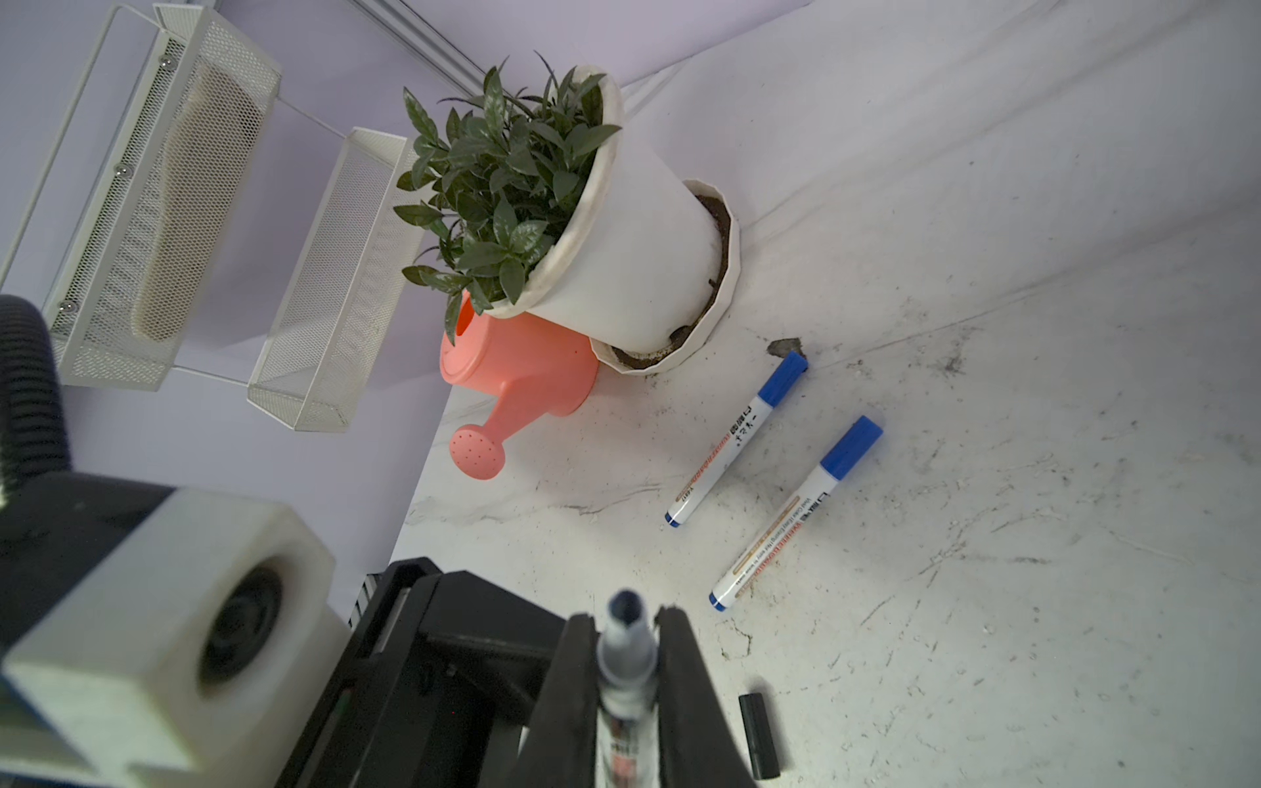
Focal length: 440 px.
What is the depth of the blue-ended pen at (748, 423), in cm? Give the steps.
Physical size ≈ 13.6 cm
Edges: (669, 524), (802, 355)
Size in the image = √((802 − 669)² + (524 − 355)²) = 215 px
Distance from the camera = focal length × physical size ÷ size in the image = 440 × 13.6 ÷ 215 = 27.8 cm
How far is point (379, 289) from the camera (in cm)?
50.3
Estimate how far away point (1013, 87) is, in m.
0.236
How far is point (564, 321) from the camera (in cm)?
31.9
